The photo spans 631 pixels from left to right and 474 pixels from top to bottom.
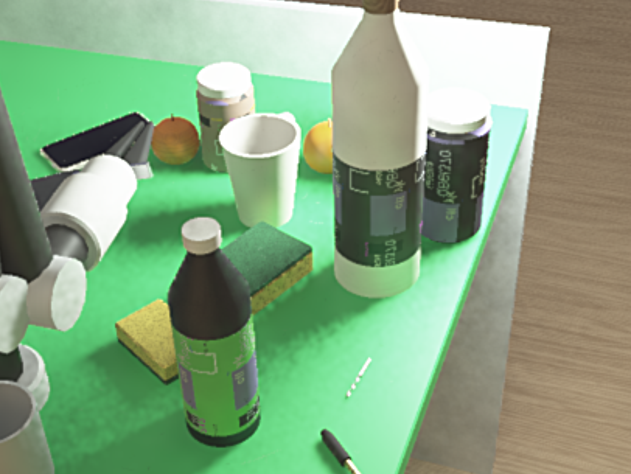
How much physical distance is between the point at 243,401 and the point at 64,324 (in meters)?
0.181

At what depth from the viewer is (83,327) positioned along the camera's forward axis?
1.038 meters

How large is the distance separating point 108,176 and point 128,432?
10.73 inches

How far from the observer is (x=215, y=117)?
1198 millimetres

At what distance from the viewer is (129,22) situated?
1461 mm

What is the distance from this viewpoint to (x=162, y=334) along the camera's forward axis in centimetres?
99.0

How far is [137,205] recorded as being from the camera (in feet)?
3.947

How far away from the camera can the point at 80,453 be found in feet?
2.974

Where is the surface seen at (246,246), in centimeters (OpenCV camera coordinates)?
(-7.2, 1.0, 108.5)

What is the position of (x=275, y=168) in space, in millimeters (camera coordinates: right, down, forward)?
(-42, -72, 1102)

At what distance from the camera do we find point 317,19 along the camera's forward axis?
136.4cm

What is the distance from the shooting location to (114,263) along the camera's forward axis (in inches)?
44.06

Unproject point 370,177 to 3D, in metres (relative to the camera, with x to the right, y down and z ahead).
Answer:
(0.051, -0.055, 0.975)

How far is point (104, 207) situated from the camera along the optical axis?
1.008 m
